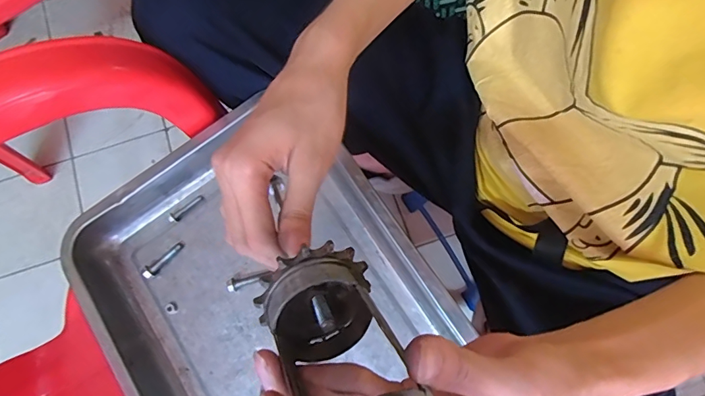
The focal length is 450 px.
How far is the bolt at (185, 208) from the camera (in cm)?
47.0
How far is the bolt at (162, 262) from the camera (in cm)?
45.9
